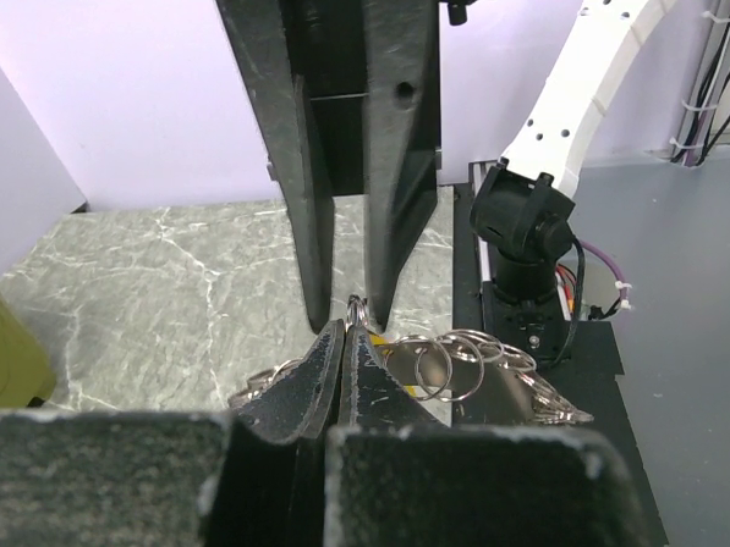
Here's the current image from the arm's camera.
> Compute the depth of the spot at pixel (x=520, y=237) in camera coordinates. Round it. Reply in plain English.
Maybe 17 in.
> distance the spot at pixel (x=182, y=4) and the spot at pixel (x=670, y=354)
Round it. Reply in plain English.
29 in or so.
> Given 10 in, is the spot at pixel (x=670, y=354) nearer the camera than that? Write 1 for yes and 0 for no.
0
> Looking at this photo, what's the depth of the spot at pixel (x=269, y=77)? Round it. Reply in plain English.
6 in.
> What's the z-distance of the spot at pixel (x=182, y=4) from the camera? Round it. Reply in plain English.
The spot at pixel (x=182, y=4) sits about 26 in away.
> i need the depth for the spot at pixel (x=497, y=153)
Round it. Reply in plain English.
I'd estimate 29 in.
